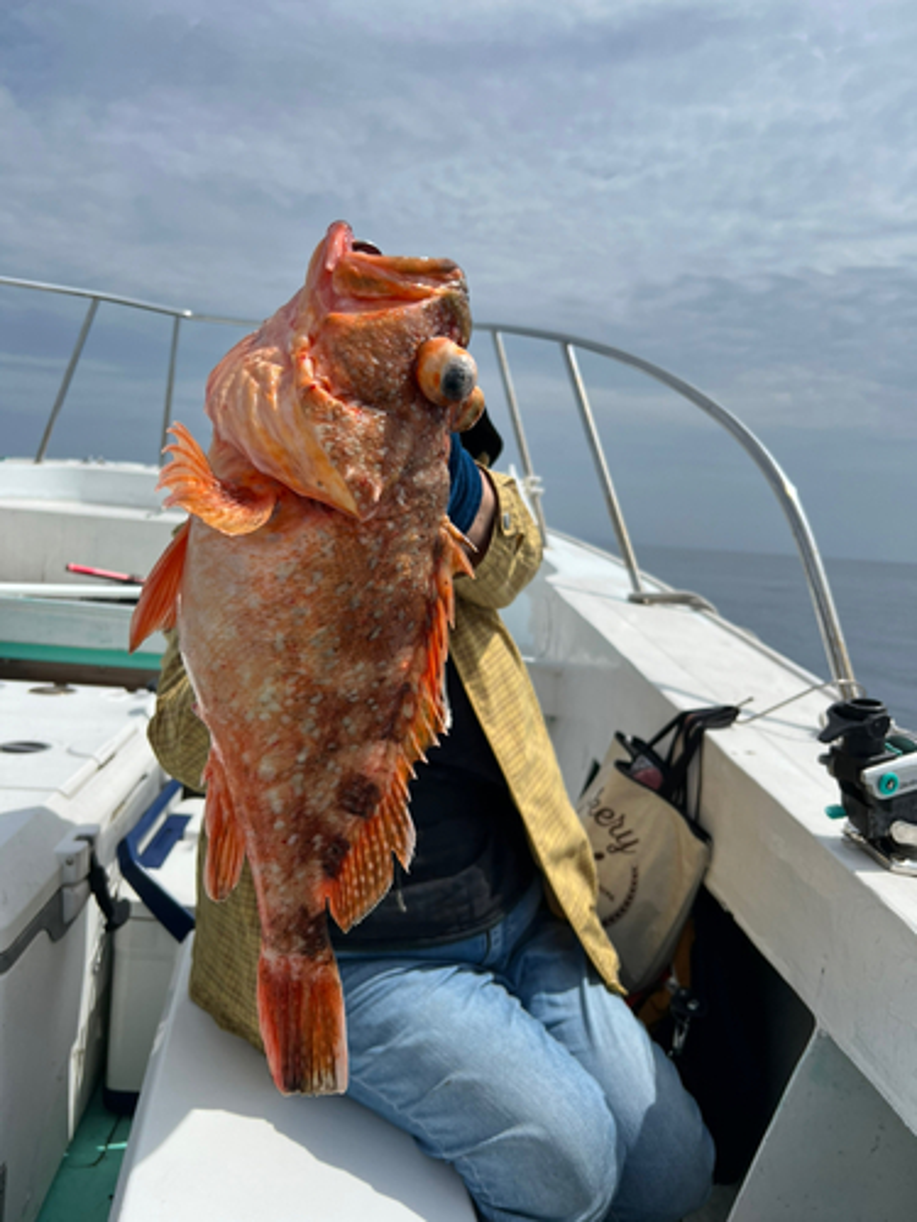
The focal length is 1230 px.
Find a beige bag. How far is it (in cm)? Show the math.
Position in the image: (649, 841)
Edges: (632, 991), (671, 722)
Apparent size = √((671 - 632)² + (991 - 722)²) = 272 px
Real size ≈ 26.7 cm
Distance from the camera = focal length × real size / apparent size = 1230 × 26.7 / 272 = 120.7 cm
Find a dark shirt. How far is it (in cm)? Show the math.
Position in the image: (453, 846)
Edges: (424, 944), (451, 661)
Apparent size = √((451 - 424)² + (944 - 661)²) = 284 px
Real size ≈ 24.0 cm
Distance from the camera = focal length × real size / apparent size = 1230 × 24.0 / 284 = 103.9 cm
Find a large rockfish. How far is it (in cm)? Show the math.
Position in the image: (316, 612)
Edges: (279, 1088), (346, 230)
Apparent size = √((346 - 279)² + (1088 - 230)²) = 861 px
Real size ≈ 55.8 cm
Distance from the camera = focal length × real size / apparent size = 1230 × 55.8 / 861 = 79.7 cm
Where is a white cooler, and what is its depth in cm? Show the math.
Position in the image: (150, 942)
Edges: (116, 1110), (177, 795)
Apparent size = √((177 - 116)² + (1110 - 795)²) = 321 px
Real size ≈ 33.5 cm
Distance from the camera = focal length × real size / apparent size = 1230 × 33.5 / 321 = 128.4 cm
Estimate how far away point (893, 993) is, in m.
0.879
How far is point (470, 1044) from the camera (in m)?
0.952
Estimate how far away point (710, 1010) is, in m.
1.169
